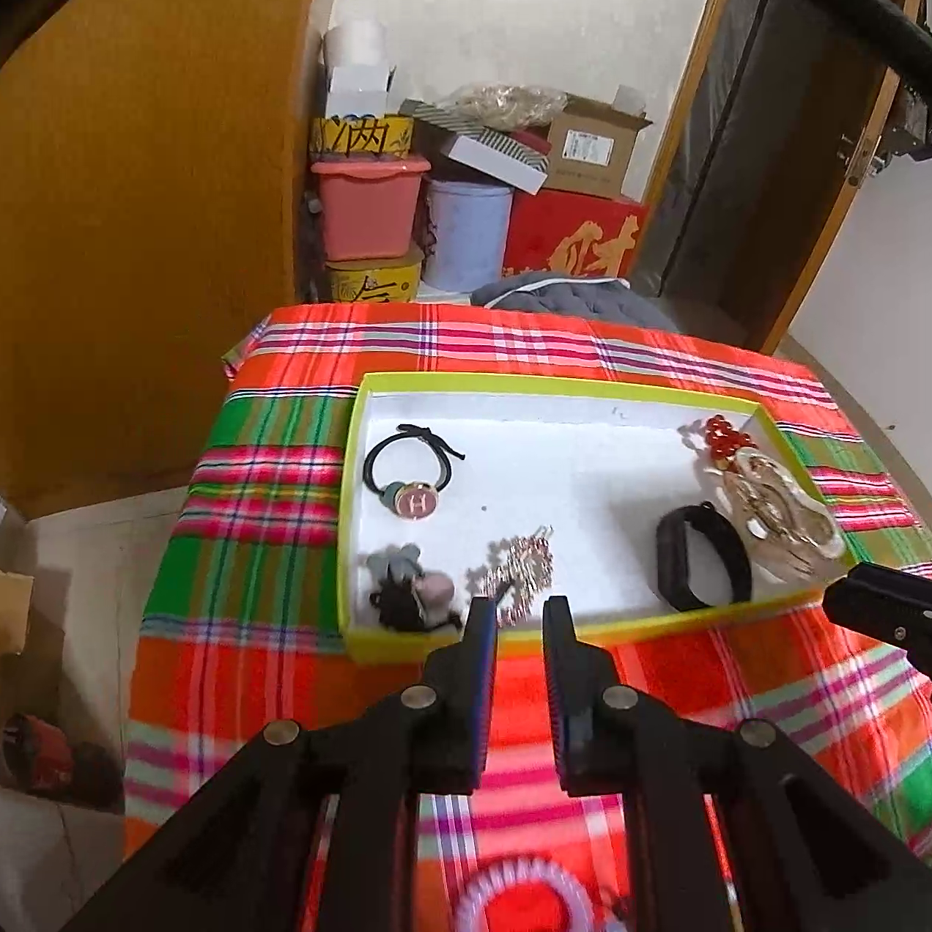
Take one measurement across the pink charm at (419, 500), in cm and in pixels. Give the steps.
Physical size ≈ 2.2 cm
Edge pixels: (391, 500), (437, 500)
Size in pixels = 437 - 391 = 46 px
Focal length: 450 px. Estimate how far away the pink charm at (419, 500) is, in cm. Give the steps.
Depth = focal length · physical size / size in pixels = 450 · 2.2 / 46 = 21.5 cm
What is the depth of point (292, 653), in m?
0.160
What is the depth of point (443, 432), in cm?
25.7
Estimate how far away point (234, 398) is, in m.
0.246
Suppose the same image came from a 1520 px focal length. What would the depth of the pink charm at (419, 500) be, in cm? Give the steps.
Depth = focal length · physical size / size in pixels = 1520 · 2.2 / 46 = 72.7 cm
